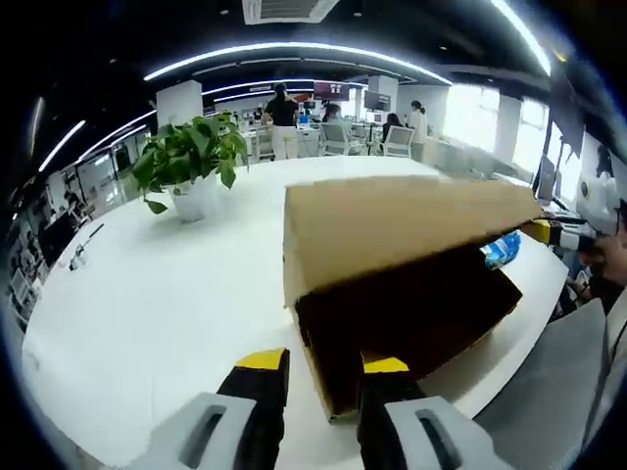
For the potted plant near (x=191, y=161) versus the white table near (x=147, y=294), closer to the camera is the white table.
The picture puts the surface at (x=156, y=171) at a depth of 344 millimetres.
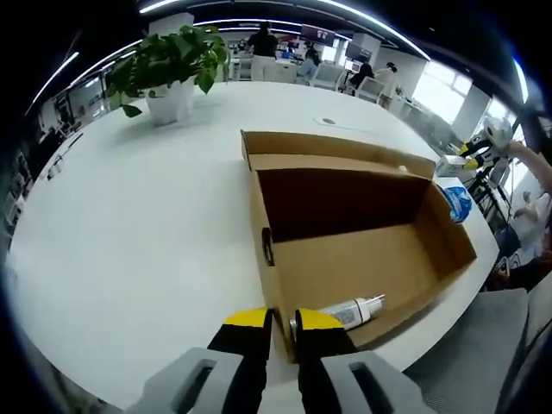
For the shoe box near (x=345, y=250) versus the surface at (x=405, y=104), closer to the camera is the shoe box near (x=345, y=250).
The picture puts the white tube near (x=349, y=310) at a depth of 152 millimetres.
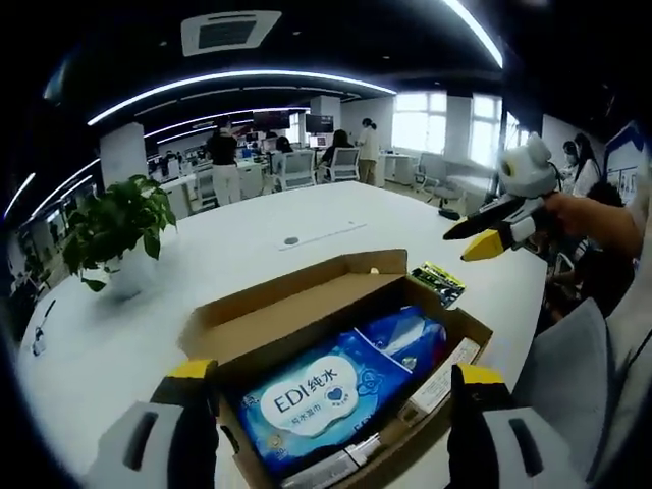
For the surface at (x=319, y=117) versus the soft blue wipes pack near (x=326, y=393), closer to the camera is the soft blue wipes pack near (x=326, y=393).
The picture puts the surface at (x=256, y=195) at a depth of 2843 millimetres.
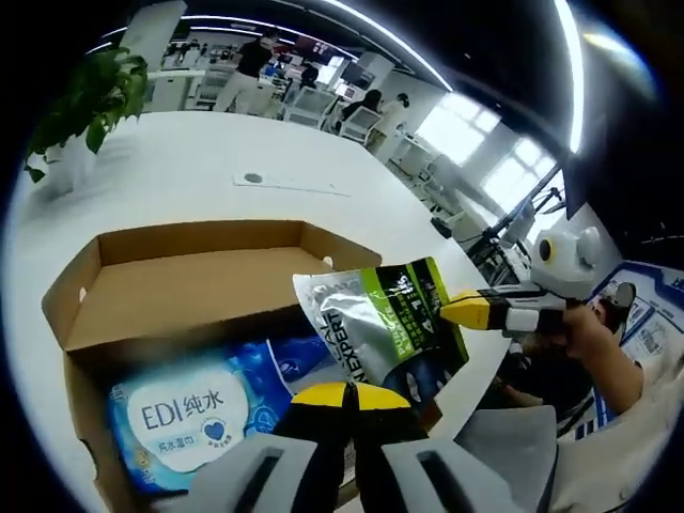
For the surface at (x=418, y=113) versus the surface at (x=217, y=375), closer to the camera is the surface at (x=217, y=375).
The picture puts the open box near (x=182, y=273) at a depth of 181 millimetres.
